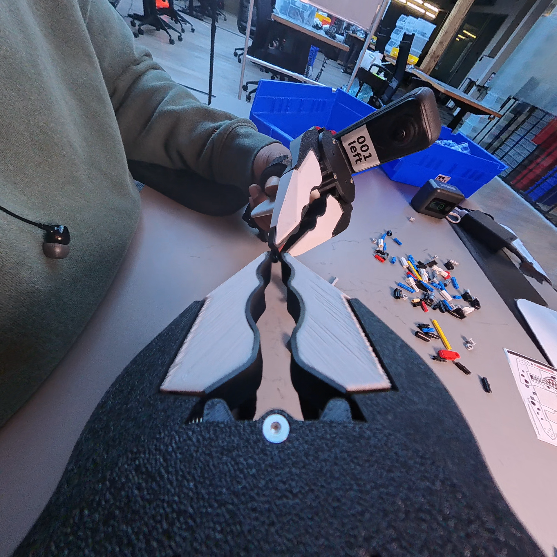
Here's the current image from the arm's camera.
is the camera less than 30cm away from the point at <275, 371>
True or false?
=> true
depth of the point at <258, 30>
(in cm) Roughly is fine. Number only.
=> 230
Tell me the distance from the viewpoint to the point at <517, 452>. (in cm) Roughly is fine. Number only.
=> 23
The point at <324, 151> is less than 30cm from camera, true? True or false?
=> true
Depth reading at the point at <185, 175>? (in cm) Roughly is fine. Number only.
=> 33
